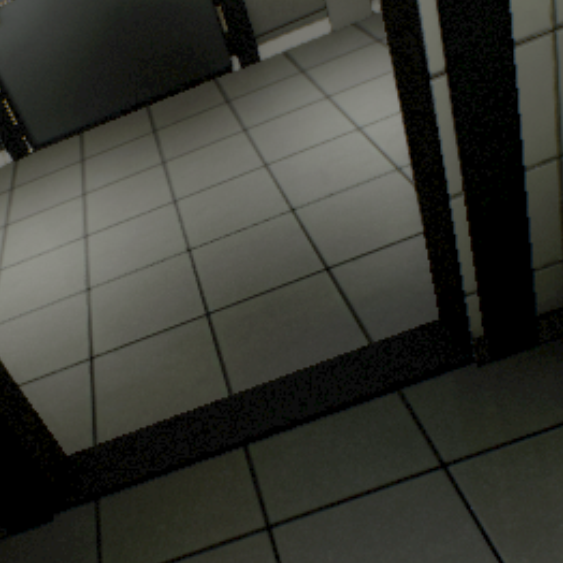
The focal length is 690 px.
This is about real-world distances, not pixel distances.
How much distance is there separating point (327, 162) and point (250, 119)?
2.78 feet

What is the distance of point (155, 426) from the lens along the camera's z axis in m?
2.27

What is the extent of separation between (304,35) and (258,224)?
2149 millimetres

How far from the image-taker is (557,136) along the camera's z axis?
1.82 m

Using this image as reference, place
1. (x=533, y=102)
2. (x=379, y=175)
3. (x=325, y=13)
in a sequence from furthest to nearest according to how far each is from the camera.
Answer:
(x=325, y=13) > (x=379, y=175) > (x=533, y=102)

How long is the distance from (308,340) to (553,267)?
2.66ft

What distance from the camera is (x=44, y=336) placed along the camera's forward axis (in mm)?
2888

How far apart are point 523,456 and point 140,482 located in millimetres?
1102

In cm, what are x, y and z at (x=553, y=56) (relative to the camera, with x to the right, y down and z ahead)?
(61, -52, 169)

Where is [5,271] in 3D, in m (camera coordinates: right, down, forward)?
(-1.46, -0.05, 3.43)

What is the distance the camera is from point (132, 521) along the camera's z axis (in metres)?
2.03

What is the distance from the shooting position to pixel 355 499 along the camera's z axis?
193 centimetres

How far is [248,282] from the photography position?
281 centimetres

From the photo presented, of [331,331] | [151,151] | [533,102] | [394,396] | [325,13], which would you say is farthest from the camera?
[325,13]

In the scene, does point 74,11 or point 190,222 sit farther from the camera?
point 74,11

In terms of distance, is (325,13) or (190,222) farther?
(325,13)

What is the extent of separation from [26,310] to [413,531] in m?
2.04

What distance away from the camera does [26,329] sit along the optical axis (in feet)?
9.71

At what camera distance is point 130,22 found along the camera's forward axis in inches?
171

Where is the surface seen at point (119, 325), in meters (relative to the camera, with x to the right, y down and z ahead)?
(-0.69, 0.18, 2.81)

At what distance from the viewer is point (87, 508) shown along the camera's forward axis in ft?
6.92

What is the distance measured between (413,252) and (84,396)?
53.2 inches
